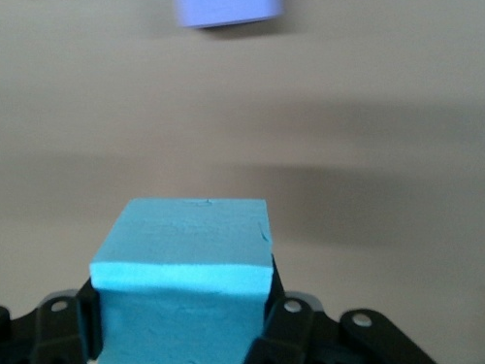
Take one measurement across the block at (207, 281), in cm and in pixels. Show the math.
Real size ≈ 6.0 cm
Endpoints: (92, 281), (271, 281)
Size in pixels = 271 - 92 = 179 px
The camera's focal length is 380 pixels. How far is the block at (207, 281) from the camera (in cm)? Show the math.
Distance from the camera = focal length * real size / size in pixels = 380 * 6.0 / 179 = 12.7 cm
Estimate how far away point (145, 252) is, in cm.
12.6
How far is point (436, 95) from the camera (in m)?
0.301
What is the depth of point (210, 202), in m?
0.169
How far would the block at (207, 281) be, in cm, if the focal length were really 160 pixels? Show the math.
Distance from the camera = focal length * real size / size in pixels = 160 * 6.0 / 179 = 5.4 cm
